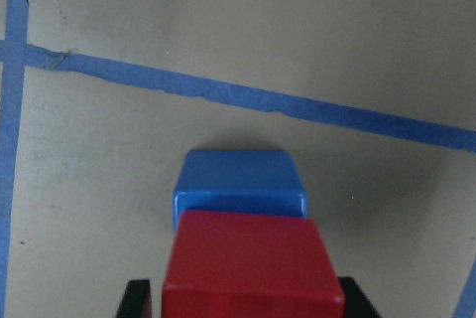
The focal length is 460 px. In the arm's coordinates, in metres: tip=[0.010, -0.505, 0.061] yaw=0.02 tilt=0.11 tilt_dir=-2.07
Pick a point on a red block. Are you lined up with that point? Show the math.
Red block: pixel (248, 285)
Going straight down, the gripper lands at: (239, 301)
Gap right in the picture ~ 0.002 m
Gap up in the picture ~ 0.020 m
Picture right, in the arm's axes = (cos(yaw), sin(yaw)) = (cos(0.02), sin(0.02)) = (1.000, 0.020)
Picture up, in the arm's axes = (-sin(yaw), cos(yaw)) = (-0.020, 1.000)
Move = gap right * picture right + gap up * picture up = 0.002 * (1.000, 0.020) + 0.020 * (-0.020, 1.000) = (0.002, 0.020) m
Target = tip + move = (0.010, -0.505) + (0.002, 0.020) = (0.012, -0.485) m
Length of the move = sqrt(0.002**2 + 0.020**2) = 0.02010 m
Lined up (within 0.02 m)? 0.02010 >= 0.02, so no
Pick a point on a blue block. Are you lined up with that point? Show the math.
Blue block: pixel (238, 184)
Going straight down, the gripper lands at: (239, 301)
Gap right in the picture ~ 0.001 m
Gap up in the picture ~ 0.035 m
Picture right, in the arm's axes = (cos(yaw), sin(yaw)) = (cos(0.02), sin(0.02)) = (1.000, 0.020)
Picture up, in the arm's axes = (-sin(yaw), cos(yaw)) = (-0.020, 1.000)
Move = gap right * picture right + gap up * picture up = 0.001 * (1.000, 0.020) + 0.035 * (-0.020, 1.000) = (0.000, 0.035) m
Target = tip + move = (0.010, -0.505) + (0.000, 0.035) = (0.010, -0.470) m
Length of the move = sqrt(0.000**2 + 0.035**2) = 0.035 m
Lined up (within 0.02 m)? 0.035 >= 0.02, so no
